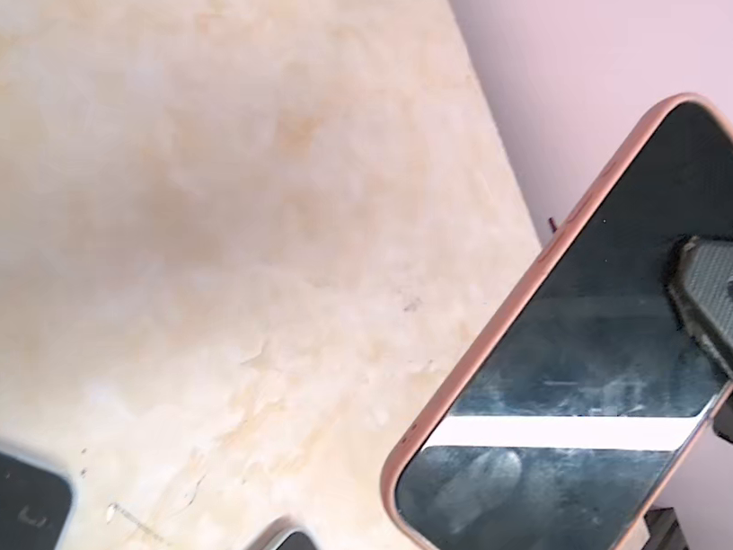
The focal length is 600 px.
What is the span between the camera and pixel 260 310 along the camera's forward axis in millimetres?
380

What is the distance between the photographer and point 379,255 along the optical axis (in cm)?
47.9

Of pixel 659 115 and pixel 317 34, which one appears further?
pixel 317 34

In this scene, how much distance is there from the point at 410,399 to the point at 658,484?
0.270 m

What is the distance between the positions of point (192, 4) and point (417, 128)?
22.9 cm

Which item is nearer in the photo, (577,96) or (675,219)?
(675,219)

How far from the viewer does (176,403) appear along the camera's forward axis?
12.56 inches

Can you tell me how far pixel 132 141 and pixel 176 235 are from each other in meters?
0.057

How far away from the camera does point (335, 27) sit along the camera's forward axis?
0.552 metres

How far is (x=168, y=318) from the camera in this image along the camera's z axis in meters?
0.335

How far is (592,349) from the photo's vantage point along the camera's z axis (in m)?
0.174

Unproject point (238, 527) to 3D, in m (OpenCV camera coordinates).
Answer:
(-0.068, 0.127, 0.315)

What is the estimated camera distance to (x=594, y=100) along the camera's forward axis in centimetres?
70.8

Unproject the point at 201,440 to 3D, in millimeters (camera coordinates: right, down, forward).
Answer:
(-88, 84, 321)

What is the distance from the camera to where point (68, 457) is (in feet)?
0.901

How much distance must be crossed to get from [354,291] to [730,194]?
0.291 metres

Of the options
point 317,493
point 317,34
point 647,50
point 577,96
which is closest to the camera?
point 317,493

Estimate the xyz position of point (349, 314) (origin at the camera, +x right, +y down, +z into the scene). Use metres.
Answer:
(-0.011, 0.027, 0.433)

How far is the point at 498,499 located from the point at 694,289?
0.082 metres

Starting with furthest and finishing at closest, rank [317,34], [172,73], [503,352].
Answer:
[317,34] → [172,73] → [503,352]

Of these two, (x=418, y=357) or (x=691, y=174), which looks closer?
(x=691, y=174)

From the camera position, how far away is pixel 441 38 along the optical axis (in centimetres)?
69.4

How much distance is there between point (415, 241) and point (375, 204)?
0.047 m
